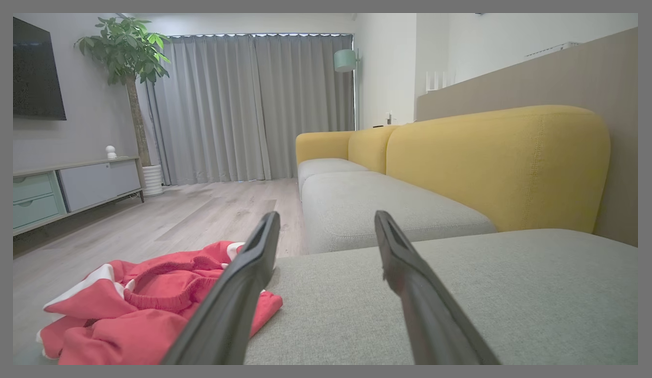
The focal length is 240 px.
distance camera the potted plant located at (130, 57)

2.45 m.

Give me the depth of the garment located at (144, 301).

0.26 m.

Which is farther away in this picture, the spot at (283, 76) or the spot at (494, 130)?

The spot at (283, 76).

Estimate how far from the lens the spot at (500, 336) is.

0.25 m.

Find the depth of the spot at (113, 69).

2.45 m.

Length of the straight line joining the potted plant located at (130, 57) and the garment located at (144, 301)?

3.32 m.

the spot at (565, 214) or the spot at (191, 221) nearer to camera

The spot at (565, 214).

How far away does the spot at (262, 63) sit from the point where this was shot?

3.38 m.

